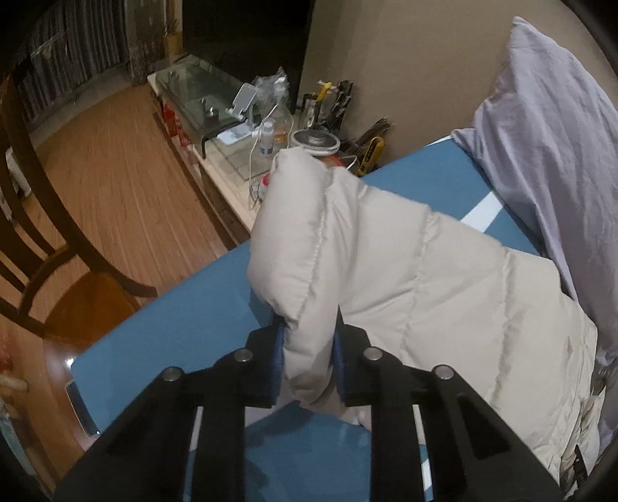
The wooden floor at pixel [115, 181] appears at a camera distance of 103.1cm.
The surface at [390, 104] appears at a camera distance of 51.2cm.
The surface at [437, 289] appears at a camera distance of 13.9cm.
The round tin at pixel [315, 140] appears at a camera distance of 58.6cm.
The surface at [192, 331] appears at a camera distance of 12.9cm.
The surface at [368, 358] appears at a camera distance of 7.5cm.
